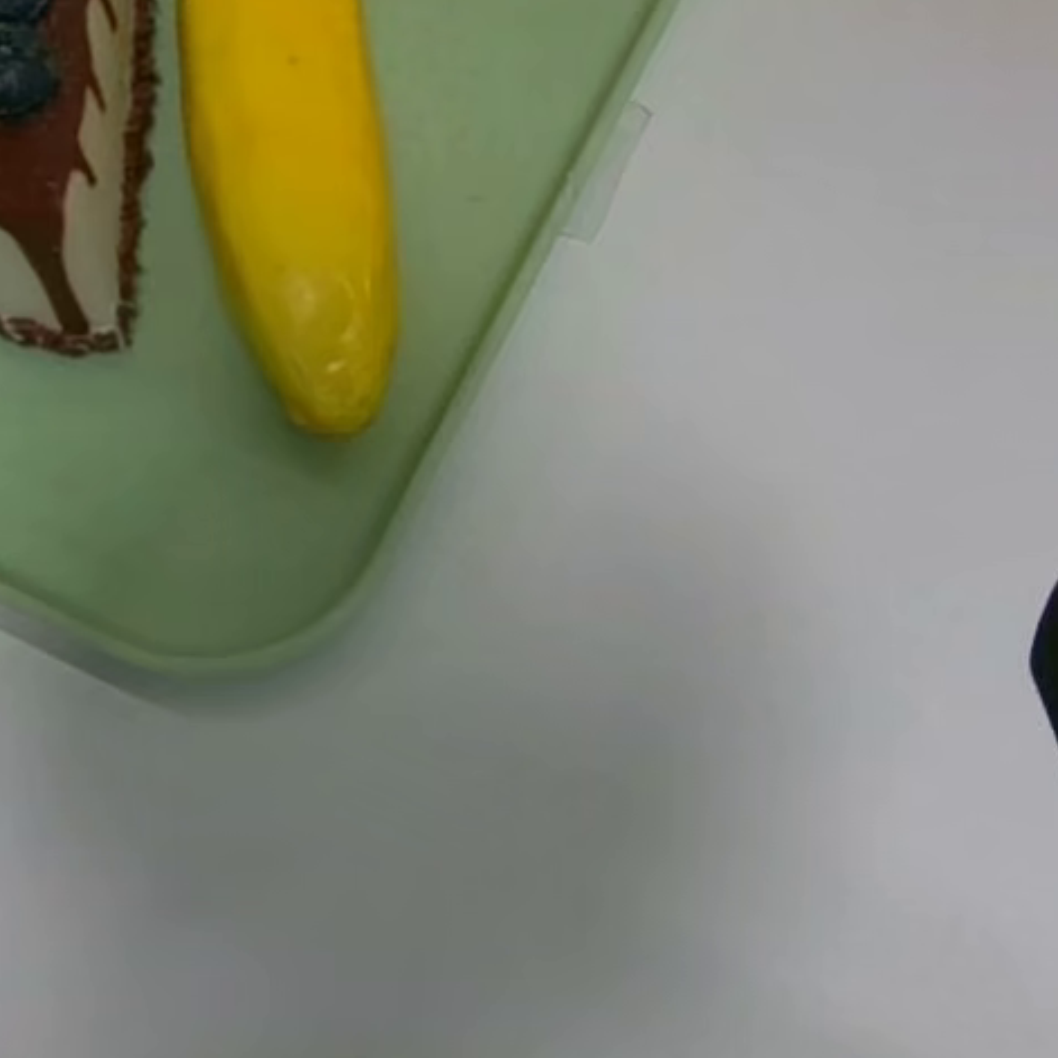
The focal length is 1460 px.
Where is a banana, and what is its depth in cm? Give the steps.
Location: (270, 5)
Endpoints: (191, 160), (383, 139)
Span in the image = sqrt((383 - 191)**2 + (160 - 139)**2) = 193 px
Real span ~ 3.2 cm
Distance from the camera = focal length * real span / span in the image = 1460 * 3.2 / 193 = 24.2 cm
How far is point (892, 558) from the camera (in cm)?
25.4
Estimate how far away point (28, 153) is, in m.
0.23
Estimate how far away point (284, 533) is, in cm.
26.1
